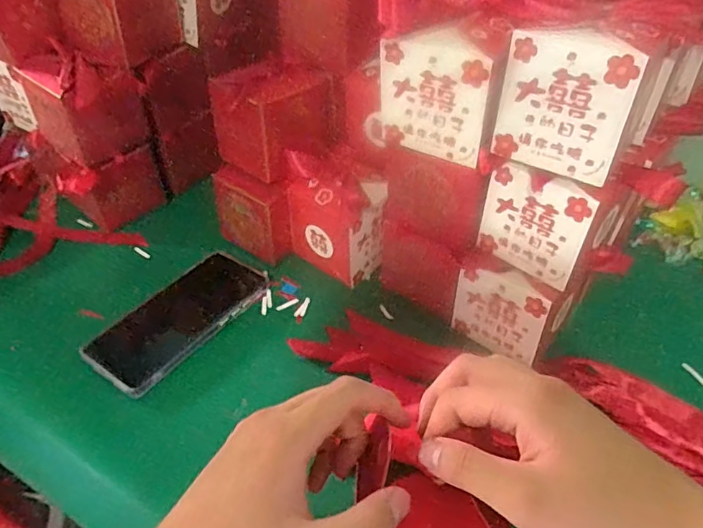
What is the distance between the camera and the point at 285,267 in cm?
57.0

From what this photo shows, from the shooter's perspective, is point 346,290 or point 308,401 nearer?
point 308,401

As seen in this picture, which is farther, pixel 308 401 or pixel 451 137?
pixel 451 137

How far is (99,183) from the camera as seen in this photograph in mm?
590

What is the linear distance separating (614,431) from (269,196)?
1.247ft

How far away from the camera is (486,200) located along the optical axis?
1.404ft

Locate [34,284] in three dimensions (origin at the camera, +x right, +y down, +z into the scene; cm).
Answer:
(-40.4, 2.6, 69.1)

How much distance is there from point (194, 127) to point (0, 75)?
0.204 meters

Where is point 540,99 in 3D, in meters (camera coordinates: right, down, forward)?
(0.122, -0.106, 0.350)

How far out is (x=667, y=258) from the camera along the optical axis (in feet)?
1.943

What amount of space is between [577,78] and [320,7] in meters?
0.264

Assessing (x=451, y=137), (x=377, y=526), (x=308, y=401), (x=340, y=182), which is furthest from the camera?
(x=340, y=182)

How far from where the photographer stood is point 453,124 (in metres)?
0.387

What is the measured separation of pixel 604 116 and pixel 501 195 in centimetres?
9.8

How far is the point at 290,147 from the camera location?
1.721 ft

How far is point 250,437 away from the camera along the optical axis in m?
0.282

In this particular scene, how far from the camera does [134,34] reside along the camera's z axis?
1.719 feet

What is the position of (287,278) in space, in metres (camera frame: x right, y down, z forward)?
(-0.067, 0.015, 0.562)

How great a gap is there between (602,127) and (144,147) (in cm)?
47.7

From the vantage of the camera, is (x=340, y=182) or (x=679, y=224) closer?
(x=340, y=182)

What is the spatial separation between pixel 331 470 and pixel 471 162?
0.236 m

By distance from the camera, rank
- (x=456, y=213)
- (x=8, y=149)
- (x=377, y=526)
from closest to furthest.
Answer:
(x=377, y=526)
(x=456, y=213)
(x=8, y=149)

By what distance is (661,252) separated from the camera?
23.44 inches
